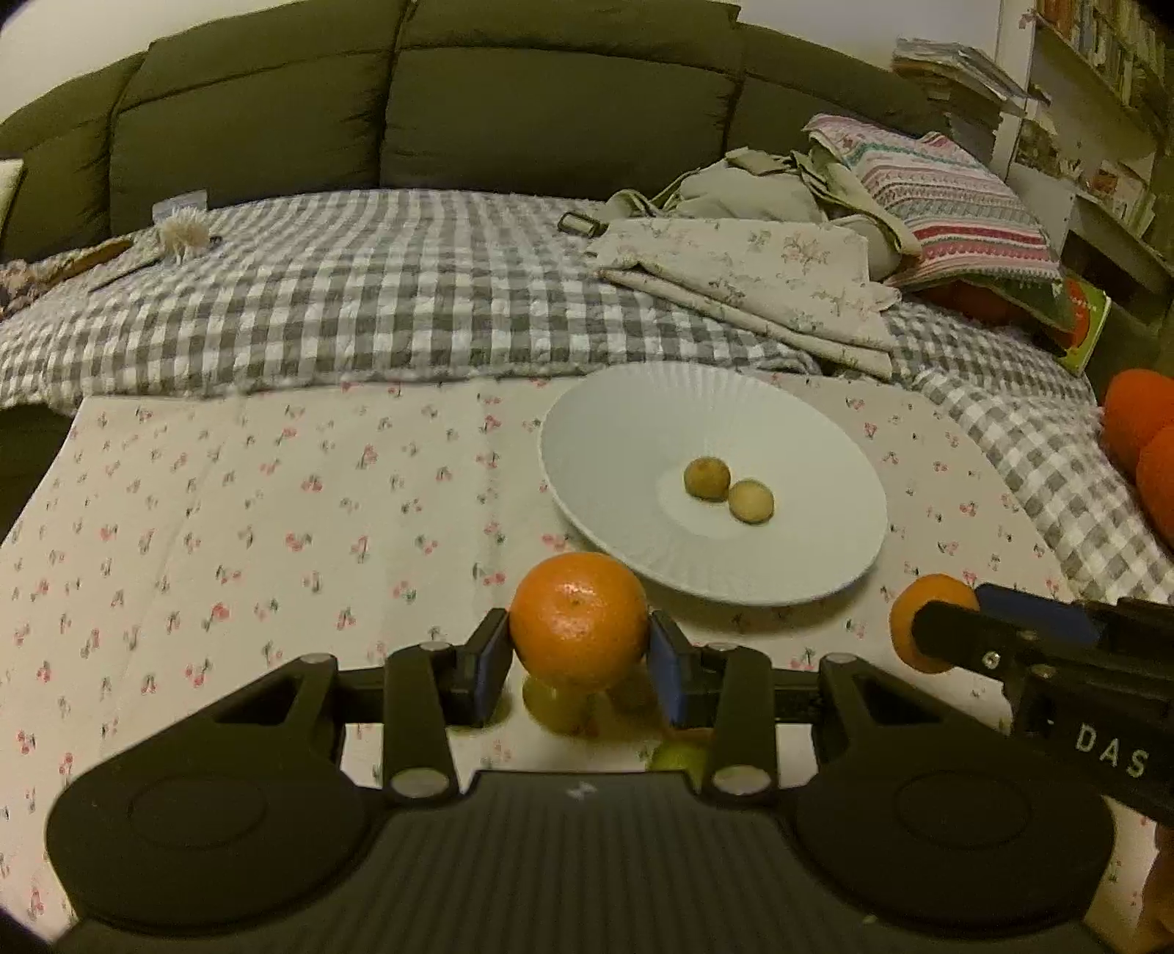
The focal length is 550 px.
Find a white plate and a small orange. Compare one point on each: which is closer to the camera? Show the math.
White plate: at (617, 442), depth ≈ 34.6 cm
Small orange: at (580, 607), depth ≈ 13.6 cm
Depths: 13.6 < 34.6
Closer: small orange
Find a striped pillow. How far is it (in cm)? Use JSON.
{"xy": [972, 227], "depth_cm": 50.7}
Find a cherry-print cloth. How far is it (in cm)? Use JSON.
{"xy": [189, 548], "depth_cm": 26.9}
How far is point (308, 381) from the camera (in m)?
0.388
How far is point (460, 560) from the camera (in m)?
0.288
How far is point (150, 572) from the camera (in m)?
0.251
